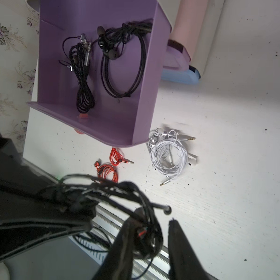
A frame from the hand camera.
The purple drawer seen at [140, 126] sideways from the fingers: how far?
0.3 inches to the left
Hand frame: the purple drawer seen at [140, 126]'s up/down offset from the tool axis?
1: 1.0 inches down 2: 1.0 inches up
2
How far does the hand have to reach forward to get level with the purple drawer seen at [140, 126]?
1: 5.5 inches 2: 3.6 inches
2
